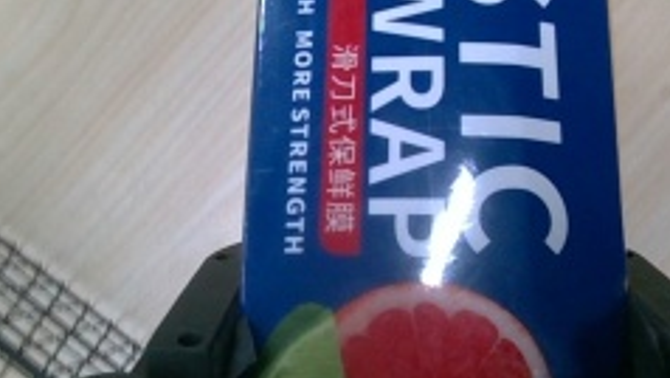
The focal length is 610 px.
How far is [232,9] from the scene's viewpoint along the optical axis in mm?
262

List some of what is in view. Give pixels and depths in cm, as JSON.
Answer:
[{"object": "box", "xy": [432, 190], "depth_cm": 8.2}]

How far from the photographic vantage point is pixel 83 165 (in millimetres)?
261

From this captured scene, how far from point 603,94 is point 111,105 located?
22.0cm

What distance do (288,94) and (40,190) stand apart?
0.208m

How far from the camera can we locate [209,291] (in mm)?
85

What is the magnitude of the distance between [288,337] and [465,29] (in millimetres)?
50

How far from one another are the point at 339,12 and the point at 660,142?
205 mm

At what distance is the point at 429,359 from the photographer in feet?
0.247

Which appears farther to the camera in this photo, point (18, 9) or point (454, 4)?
point (18, 9)

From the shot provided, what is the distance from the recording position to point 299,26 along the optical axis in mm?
92

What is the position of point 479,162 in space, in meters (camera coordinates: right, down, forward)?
(0.020, -0.004, 0.083)

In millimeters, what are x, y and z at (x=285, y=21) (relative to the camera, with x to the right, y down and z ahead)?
(-7, -24, 92)

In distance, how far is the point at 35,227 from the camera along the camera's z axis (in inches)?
10.24

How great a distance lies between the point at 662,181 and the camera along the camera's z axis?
24.6cm

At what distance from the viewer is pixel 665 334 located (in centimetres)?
7.1
